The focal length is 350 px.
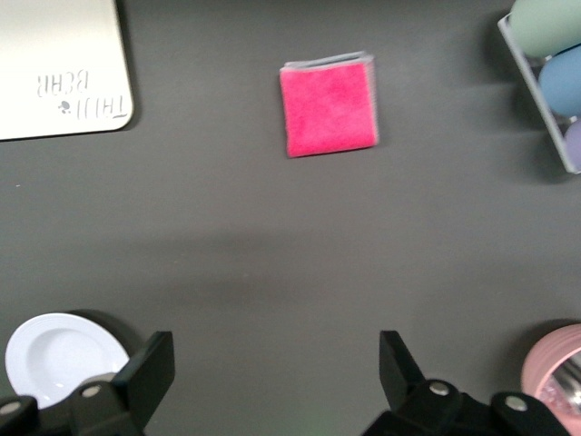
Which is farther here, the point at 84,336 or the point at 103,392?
the point at 84,336

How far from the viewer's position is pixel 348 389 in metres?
0.58

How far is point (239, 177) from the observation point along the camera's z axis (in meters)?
0.51

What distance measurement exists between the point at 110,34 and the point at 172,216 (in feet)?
0.87

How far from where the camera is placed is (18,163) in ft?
1.77

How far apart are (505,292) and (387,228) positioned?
0.662 feet

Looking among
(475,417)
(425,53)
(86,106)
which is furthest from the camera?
(86,106)

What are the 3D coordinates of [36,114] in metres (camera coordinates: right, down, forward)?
(-0.380, -0.155, 0.515)

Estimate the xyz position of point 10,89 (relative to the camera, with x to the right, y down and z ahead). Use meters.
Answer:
(-0.415, -0.191, 0.511)

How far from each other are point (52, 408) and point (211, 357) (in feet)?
1.69

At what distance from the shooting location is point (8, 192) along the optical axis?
553mm

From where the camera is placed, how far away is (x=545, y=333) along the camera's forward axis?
526mm

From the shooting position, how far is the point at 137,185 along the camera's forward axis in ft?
1.74

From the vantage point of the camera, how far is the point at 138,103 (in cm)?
50.1

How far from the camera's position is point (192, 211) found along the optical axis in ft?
1.75

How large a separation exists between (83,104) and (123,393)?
0.51 meters

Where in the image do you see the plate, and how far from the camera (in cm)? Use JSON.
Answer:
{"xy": [56, 356], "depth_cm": 60.6}

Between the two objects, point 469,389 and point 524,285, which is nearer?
point 524,285
